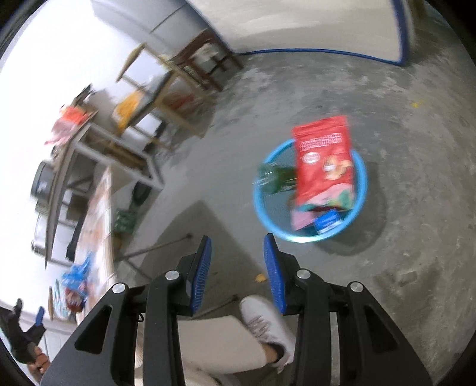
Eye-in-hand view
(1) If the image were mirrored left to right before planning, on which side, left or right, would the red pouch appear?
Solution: left
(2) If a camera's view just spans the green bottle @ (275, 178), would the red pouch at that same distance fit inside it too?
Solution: no
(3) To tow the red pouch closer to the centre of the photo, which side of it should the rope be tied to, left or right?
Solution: left
